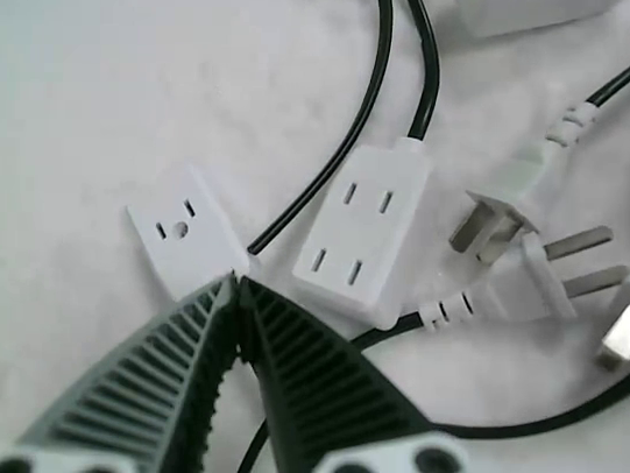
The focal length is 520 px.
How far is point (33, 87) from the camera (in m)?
0.26
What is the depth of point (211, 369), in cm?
10.3
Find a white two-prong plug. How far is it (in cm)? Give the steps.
Location: (519, 291)
Edge pixels: (520, 240), (527, 320)
Apparent size = sqrt((527 - 520)**2 + (320 - 240)**2) = 80 px
True size ~ 2.2 cm
Distance = focal length * true size / apparent size = 520 * 2.2 / 80 = 14.3 cm
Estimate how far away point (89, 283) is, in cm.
20.8
